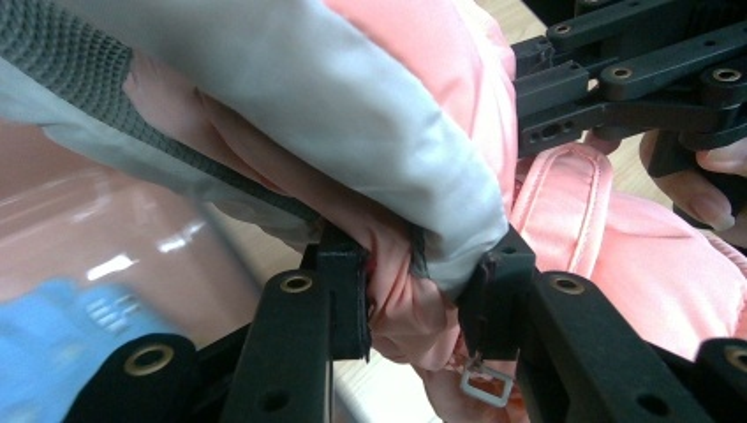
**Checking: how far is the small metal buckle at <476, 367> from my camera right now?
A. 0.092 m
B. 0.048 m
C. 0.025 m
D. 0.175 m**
A

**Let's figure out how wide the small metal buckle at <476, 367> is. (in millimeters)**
11 mm

